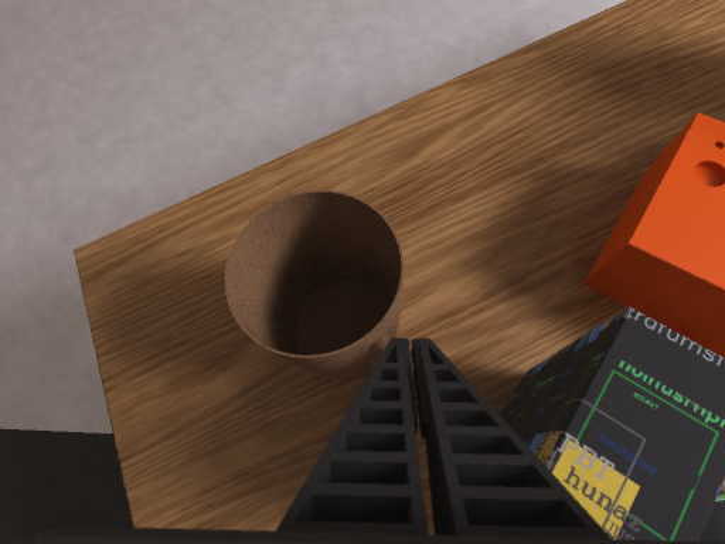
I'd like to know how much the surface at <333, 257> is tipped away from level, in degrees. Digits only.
86
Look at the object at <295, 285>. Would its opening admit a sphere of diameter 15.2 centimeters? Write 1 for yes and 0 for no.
0
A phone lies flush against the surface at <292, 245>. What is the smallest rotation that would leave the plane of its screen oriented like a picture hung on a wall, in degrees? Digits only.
3
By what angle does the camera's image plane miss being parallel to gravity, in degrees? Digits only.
67
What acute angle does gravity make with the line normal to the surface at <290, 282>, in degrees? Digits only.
86
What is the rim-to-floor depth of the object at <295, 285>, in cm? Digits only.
9.9
